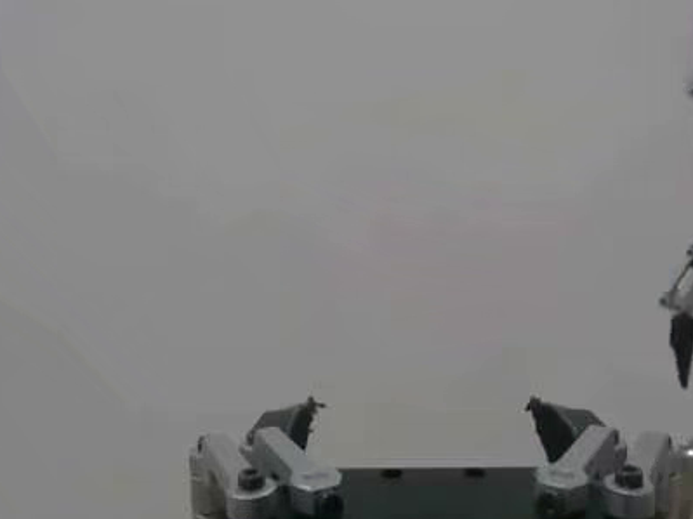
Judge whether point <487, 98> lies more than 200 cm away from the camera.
no
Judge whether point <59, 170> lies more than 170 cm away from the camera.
no
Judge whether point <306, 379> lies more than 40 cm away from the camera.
yes
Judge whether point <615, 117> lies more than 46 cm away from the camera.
yes
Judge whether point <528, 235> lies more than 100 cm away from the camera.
no
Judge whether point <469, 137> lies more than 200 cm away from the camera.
no
